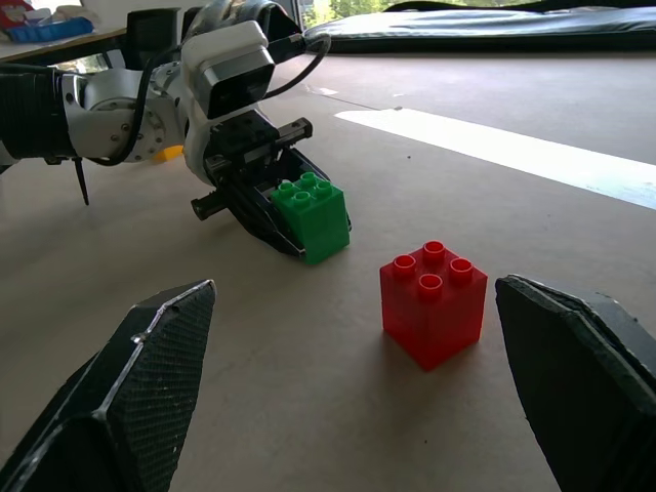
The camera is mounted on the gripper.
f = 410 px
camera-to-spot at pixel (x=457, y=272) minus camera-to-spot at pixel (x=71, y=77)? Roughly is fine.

-5 inches

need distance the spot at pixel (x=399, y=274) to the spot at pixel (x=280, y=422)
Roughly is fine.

3 inches

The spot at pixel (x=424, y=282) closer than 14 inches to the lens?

yes

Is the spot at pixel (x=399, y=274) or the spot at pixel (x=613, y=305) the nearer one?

the spot at pixel (x=613, y=305)

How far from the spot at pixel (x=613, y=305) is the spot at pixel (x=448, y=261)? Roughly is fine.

4 inches

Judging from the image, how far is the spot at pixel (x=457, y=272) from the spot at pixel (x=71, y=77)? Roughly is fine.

12 inches

